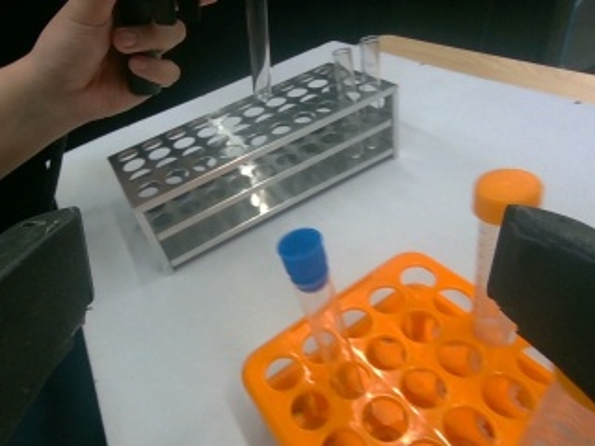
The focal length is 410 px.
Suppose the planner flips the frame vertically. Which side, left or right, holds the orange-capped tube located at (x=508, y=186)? right
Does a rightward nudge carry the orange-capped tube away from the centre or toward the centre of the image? away from the centre
